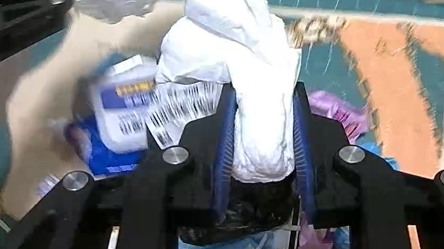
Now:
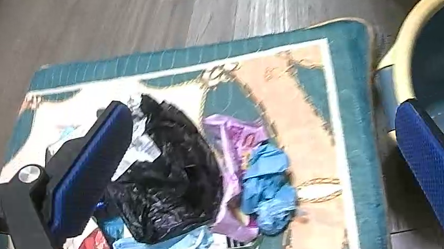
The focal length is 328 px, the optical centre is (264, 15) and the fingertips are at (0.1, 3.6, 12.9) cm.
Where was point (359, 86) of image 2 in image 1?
out of view
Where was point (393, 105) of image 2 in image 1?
out of view
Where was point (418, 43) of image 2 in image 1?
out of view
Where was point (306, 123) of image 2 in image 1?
[414, 123]
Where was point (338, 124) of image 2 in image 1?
out of view
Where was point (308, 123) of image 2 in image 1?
[417, 123]
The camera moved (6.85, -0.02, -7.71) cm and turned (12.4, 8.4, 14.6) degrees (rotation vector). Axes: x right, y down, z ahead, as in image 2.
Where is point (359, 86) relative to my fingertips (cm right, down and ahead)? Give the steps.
In image 1: out of view, so can't triangulate
Estimated depth ≈ 31.4 cm
Right of the camera ≈ 9.5 cm
Down from the camera ≈ 7.1 cm
From the fingertips = (right, down, depth) - fingertips = (9.5, 7.1, 31.4) - (0.1, 3.6, 12.9) = (9.4, 3.5, 18.5) cm
Would closing now pinch that exact spot? no
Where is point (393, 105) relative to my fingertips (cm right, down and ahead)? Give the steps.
In image 1: out of view, so can't triangulate
Estimated depth ≈ 26.4 cm
Right of the camera ≈ 11.3 cm
Down from the camera ≈ 7.9 cm
From the fingertips = (right, down, depth) - fingertips = (11.3, 7.9, 26.4) - (0.1, 3.6, 12.9) = (11.2, 4.3, 13.5) cm
Would closing now pinch that exact spot? no
